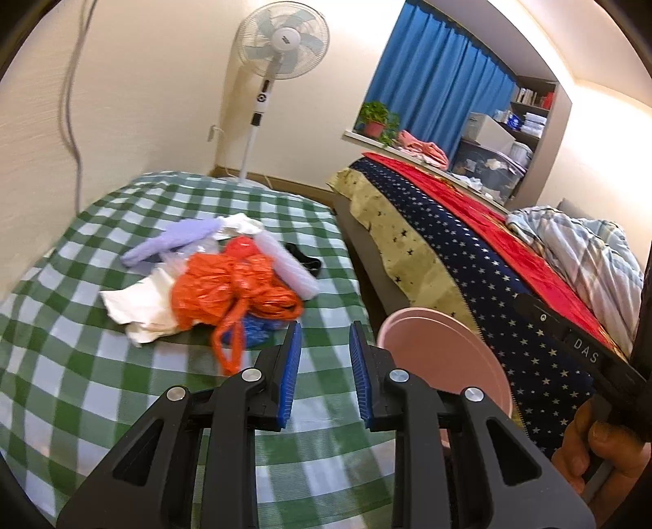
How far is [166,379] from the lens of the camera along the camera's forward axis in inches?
6.55

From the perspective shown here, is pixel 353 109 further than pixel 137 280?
Yes

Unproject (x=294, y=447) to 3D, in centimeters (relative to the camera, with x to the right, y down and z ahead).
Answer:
(-2.5, 14.3, 16.0)

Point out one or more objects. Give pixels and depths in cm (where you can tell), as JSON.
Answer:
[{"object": "orange plastic bag", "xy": [232, 296], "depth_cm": 20.6}, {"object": "cable", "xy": [69, 121]}, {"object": "lilac bag", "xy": [171, 241], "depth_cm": 24.9}, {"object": "standing fan", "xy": [281, 53], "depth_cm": 84.2}, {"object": "clear plastic roll", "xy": [289, 265]}, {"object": "blue bag", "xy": [255, 330], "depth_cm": 22.8}]

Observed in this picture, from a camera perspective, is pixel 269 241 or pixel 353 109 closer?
pixel 269 241

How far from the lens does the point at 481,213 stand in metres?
0.799

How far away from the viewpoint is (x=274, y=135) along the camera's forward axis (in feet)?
4.447

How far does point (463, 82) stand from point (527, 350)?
271.3cm

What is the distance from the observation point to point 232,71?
3.119 ft

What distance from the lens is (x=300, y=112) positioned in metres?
1.303

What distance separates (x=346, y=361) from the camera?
0.246m

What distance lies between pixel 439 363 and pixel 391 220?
45.2 cm

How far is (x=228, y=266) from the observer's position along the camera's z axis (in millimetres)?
213

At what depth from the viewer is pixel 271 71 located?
0.951 meters

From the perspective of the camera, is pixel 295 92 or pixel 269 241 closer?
pixel 269 241

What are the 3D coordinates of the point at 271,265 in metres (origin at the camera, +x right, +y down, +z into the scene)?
(-0.056, 0.000, 0.249)

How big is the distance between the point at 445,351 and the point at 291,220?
385 millimetres

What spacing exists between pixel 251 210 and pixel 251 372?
0.436 metres
